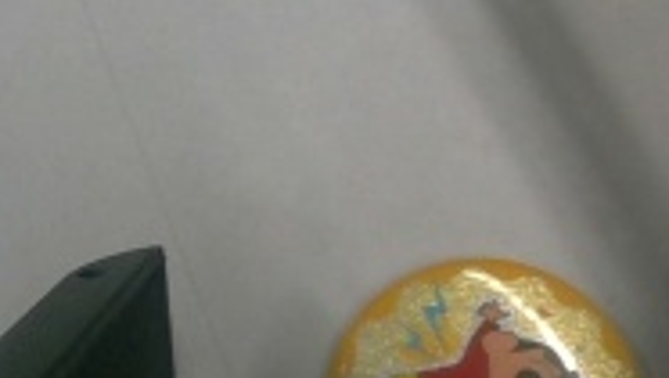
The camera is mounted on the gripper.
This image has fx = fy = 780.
What's nearer the camera in this picture, the surface at (361, 318) or the surface at (228, 27)?

Between the surface at (361, 318) and the surface at (228, 27), the lens is nearest to the surface at (361, 318).

What's nearer the camera in this picture, the surface at (472, 59) or the surface at (383, 343)?

Between the surface at (383, 343) and the surface at (472, 59), the nearer to the camera turns out to be the surface at (383, 343).

At what distance from the camera does the surface at (278, 167) appear?

From the look of it, the surface at (278, 167) is 12.5 centimeters from the camera.

How far apart, point to point, are the surface at (383, 343) and the surface at (580, 340)?

In the real scene, the surface at (383, 343) and the surface at (580, 340) are separated by 2.7 centimeters, point to point.

Quick one: depth of the surface at (620, 138)?

In this image, the depth of the surface at (620, 138) is roughly 12.1 centimeters.

Quick check: how far is the surface at (228, 27) from the surface at (620, 138)?

distance from the surface at (228, 27) to the surface at (620, 138) is roughly 6.7 centimeters

The surface at (278, 167) from the surface at (472, 59), distance?

The estimated distance from the surface at (472, 59) to the surface at (278, 167) is 3.6 centimeters.

